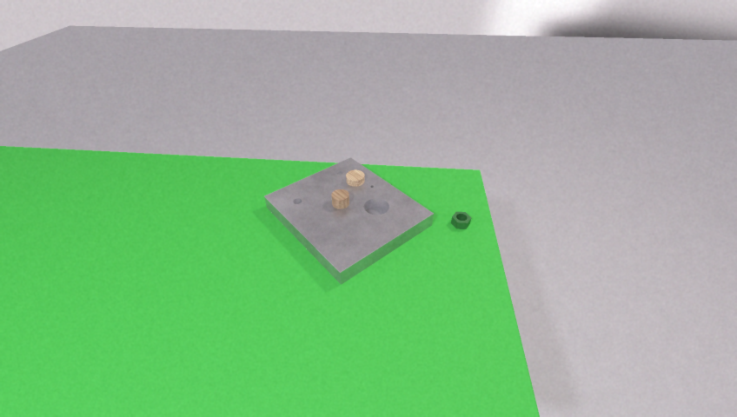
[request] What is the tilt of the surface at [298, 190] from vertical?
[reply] 90 degrees
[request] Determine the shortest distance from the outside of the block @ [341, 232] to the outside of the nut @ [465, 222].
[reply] 0.030 m
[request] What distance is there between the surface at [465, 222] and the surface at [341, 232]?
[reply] 0.187 m
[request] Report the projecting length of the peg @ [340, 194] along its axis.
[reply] 0.017 m
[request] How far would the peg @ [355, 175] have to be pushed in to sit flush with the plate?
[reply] 0.012 m
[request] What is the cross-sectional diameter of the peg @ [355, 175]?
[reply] 0.031 m
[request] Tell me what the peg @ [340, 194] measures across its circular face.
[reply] 0.027 m
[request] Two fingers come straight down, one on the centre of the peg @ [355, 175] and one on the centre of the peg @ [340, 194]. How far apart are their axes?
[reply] 0.062 m
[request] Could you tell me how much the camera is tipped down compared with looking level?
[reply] 41 degrees
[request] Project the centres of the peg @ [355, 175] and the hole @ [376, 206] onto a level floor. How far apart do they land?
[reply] 0.075 m
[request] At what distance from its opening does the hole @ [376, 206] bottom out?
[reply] 0.017 m
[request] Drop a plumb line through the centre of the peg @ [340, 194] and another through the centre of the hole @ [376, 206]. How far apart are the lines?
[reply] 0.056 m
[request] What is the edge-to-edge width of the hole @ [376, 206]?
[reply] 0.039 m
